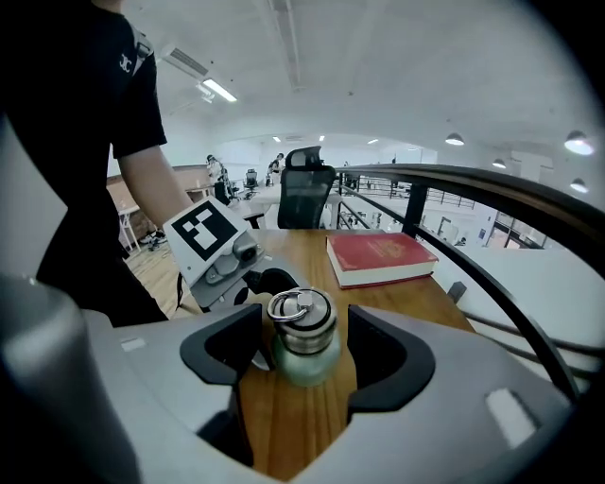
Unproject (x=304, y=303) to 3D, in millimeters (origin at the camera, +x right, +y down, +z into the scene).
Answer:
(1, 49, 96)

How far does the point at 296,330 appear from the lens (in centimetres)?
8.6

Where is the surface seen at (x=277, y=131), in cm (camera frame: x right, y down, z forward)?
(-71.6, -288.8, 337.4)

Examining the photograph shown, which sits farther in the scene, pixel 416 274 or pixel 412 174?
pixel 412 174

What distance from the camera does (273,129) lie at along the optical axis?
3.329m

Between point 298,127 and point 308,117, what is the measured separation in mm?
375

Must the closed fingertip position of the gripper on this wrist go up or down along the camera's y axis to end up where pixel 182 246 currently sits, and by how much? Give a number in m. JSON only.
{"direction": "up", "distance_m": 0.044}

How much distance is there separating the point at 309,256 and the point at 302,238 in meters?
0.111

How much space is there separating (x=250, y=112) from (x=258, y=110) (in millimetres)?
232

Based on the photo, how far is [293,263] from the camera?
36.5cm

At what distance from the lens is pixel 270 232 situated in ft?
1.794

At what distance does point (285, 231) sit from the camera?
1.798 ft

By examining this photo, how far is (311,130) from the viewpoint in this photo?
3311mm

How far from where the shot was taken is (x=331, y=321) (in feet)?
0.297

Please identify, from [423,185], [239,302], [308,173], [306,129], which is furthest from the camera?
[306,129]

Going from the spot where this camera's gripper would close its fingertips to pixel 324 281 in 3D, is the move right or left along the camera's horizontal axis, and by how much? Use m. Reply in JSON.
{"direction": "right", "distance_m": 0.054}

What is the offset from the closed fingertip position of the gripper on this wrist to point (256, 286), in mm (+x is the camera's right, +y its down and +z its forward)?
(-54, 13, 68)

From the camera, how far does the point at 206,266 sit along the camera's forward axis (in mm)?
114

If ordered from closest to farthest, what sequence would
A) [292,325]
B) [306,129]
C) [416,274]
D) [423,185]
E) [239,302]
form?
[292,325], [239,302], [416,274], [423,185], [306,129]

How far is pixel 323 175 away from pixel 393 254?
762 mm

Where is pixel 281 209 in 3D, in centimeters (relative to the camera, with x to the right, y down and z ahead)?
(-18.2, -22.2, 114.4)

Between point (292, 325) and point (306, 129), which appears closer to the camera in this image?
point (292, 325)

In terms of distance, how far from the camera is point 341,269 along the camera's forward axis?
27.0 cm

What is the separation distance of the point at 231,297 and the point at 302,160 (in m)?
1.051

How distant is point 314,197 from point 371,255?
0.742 m

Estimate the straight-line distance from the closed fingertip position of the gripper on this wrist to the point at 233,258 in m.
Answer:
0.084

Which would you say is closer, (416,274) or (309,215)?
(416,274)
